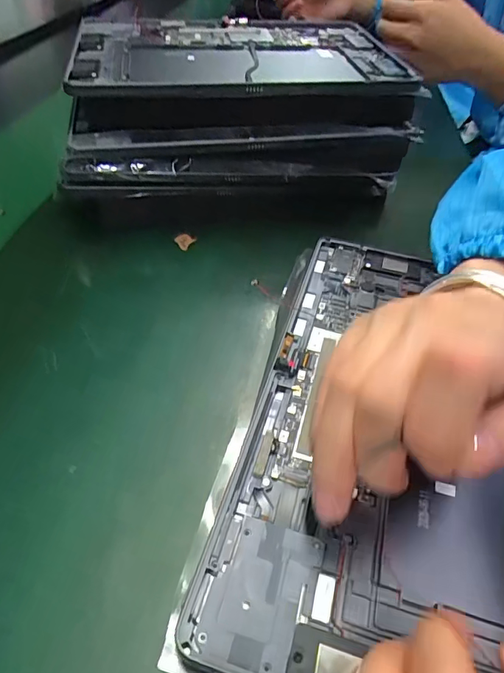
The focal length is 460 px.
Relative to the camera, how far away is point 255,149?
12.64 inches

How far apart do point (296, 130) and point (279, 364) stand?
18.8cm

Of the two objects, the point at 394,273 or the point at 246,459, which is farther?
the point at 394,273

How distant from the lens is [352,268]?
0.987 feet

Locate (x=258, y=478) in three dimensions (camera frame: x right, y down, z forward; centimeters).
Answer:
(0.3, 5.9, 19.0)

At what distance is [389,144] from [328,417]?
264mm

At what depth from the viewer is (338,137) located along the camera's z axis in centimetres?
33.2

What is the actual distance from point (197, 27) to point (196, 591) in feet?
1.441

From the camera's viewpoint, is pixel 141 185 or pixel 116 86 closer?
pixel 116 86

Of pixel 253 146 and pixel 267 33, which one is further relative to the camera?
pixel 267 33

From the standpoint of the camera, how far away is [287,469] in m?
0.194

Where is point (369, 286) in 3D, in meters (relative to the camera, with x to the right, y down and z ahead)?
(0.074, -0.031, 0.288)

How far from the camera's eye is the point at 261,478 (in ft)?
0.621

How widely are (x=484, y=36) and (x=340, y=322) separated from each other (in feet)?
1.366

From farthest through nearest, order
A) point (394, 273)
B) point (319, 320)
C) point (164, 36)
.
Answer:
1. point (164, 36)
2. point (394, 273)
3. point (319, 320)

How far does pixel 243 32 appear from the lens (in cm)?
40.6

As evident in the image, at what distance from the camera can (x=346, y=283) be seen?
11.32 inches

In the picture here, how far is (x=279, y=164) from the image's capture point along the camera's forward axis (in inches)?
13.21

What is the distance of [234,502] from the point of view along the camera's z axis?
180 millimetres

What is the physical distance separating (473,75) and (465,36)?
0.226 ft

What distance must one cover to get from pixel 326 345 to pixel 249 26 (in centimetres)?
34.1

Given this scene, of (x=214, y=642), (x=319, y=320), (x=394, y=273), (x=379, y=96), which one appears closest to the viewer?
(x=214, y=642)

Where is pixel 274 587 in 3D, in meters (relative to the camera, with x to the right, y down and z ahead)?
(0.008, 0.088, 0.160)
